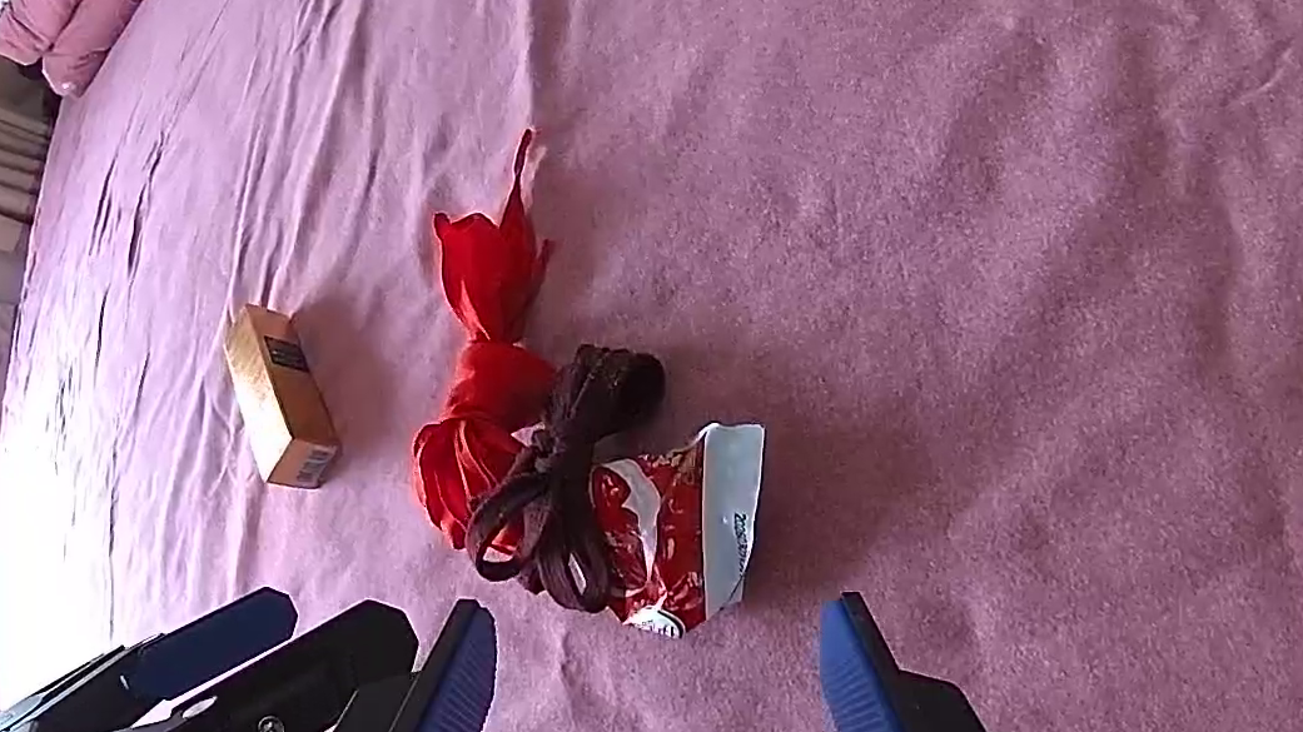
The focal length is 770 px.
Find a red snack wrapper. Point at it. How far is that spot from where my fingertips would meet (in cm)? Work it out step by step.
Where the fingertips would meet: at (661, 632), depth: about 12.9 cm
Red snack wrapper: at (676, 514), depth: about 24.4 cm
Ahead = object depth - fingertip depth = 24.4 - 12.9 = 11.5 cm
Right of the fingertips: about 0.6 cm
Down from the fingertips: about -0.7 cm
Total distance = sqrt(ahead^2 + right^2 + down^2) = sqrt(11.5^2 + 0.6^2 + (-0.7)^2) = 11.5 cm
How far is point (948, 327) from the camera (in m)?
0.23
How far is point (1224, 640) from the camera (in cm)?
17.0
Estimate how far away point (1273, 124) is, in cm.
17.7
